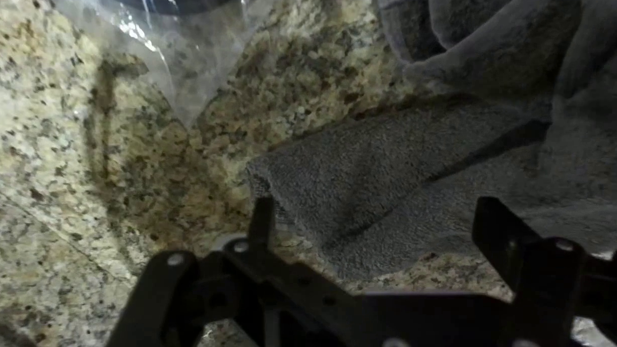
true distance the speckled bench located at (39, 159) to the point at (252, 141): 15 cm
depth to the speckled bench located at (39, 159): 25 cm
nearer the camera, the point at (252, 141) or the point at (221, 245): the point at (252, 141)
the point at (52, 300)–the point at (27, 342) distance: 6 cm
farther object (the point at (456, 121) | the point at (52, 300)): the point at (52, 300)
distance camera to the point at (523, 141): 21 cm
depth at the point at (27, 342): 33 cm
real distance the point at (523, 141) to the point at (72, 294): 35 cm
